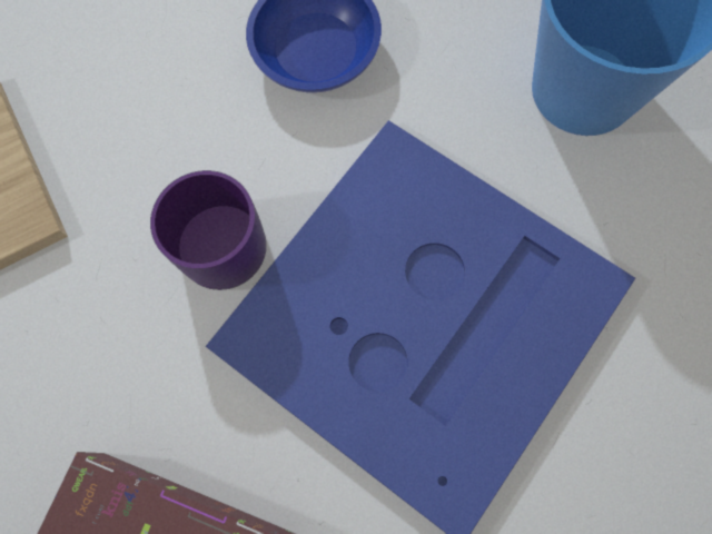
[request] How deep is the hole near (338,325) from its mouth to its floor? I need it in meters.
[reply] 0.005 meters
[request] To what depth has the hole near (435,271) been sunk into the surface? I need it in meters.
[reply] 0.003 meters
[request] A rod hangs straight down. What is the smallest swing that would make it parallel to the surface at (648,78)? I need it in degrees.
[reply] 7°
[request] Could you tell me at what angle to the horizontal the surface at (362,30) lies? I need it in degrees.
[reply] 45°
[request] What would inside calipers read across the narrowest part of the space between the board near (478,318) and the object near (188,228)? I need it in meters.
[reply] 0.006 meters
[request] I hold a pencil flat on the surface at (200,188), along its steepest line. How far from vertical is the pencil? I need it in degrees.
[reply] 1°
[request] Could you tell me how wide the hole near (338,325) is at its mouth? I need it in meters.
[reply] 0.010 meters
